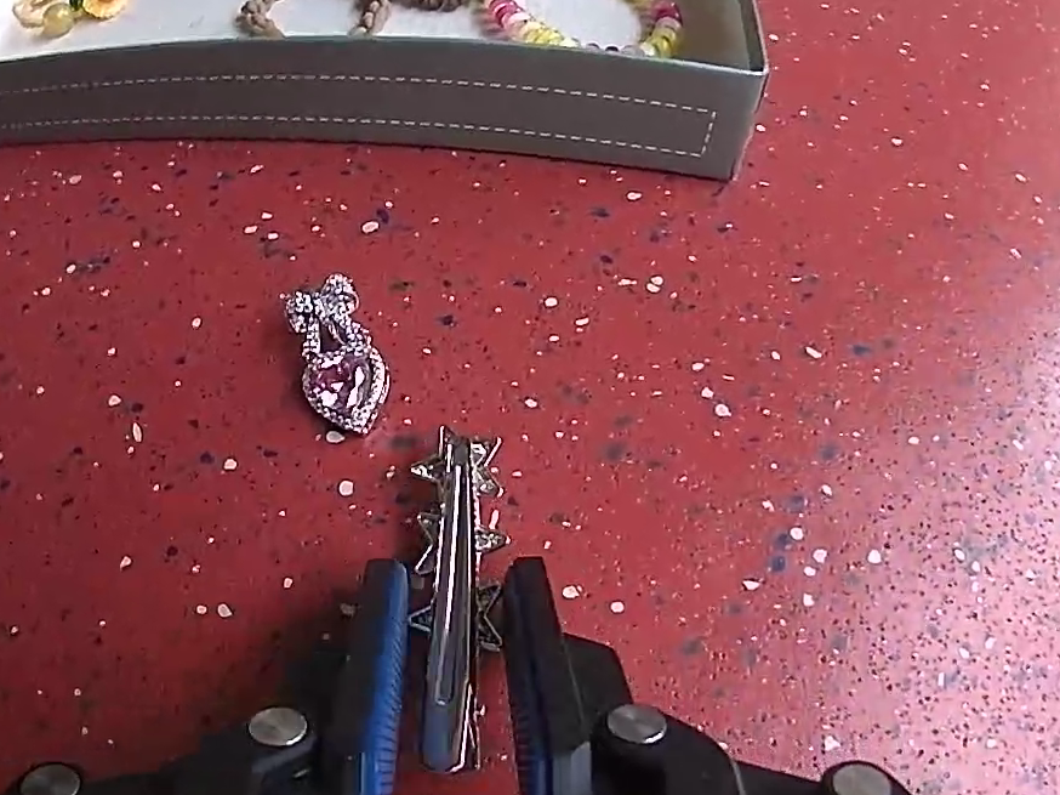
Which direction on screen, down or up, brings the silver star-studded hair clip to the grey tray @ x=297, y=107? Up
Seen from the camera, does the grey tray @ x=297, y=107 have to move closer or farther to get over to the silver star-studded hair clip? Closer
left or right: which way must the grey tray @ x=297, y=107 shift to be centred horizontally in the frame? Right
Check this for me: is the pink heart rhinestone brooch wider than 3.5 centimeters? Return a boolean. False
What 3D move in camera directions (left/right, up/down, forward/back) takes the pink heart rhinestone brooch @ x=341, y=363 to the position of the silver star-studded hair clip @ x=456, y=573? Right 2.3 centimeters, down 3.7 centimeters and back 2.8 centimeters
